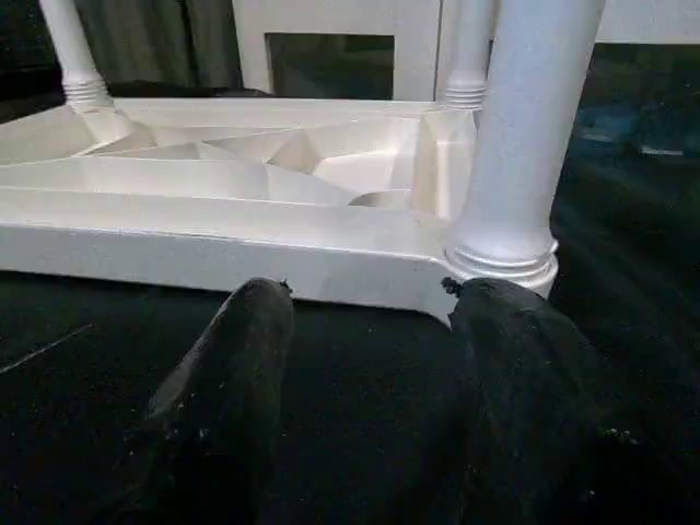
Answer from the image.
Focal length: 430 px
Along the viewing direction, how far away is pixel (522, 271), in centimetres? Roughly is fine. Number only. 21
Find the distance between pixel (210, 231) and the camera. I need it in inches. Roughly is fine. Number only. 11
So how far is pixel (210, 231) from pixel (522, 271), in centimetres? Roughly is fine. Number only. 18
